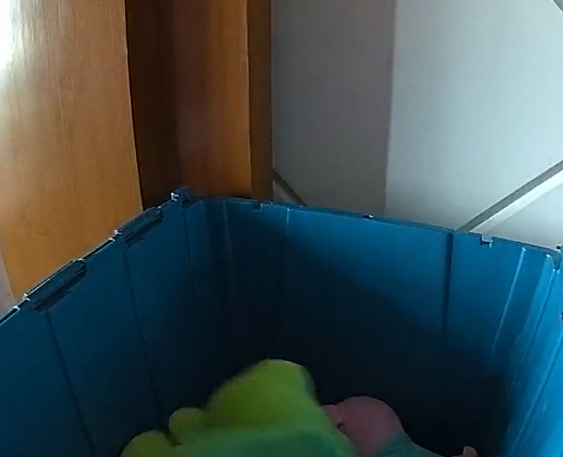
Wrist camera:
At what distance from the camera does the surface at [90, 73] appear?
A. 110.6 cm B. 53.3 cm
B
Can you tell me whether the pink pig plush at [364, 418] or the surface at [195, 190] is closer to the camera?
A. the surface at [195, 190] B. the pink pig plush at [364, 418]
B
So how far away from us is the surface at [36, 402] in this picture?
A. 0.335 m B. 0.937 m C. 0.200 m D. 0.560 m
A
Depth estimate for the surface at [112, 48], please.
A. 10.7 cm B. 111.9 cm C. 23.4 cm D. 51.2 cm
D
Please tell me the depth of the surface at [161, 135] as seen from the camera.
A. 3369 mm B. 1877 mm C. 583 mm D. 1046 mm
C
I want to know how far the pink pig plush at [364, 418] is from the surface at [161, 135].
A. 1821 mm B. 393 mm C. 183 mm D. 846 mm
B
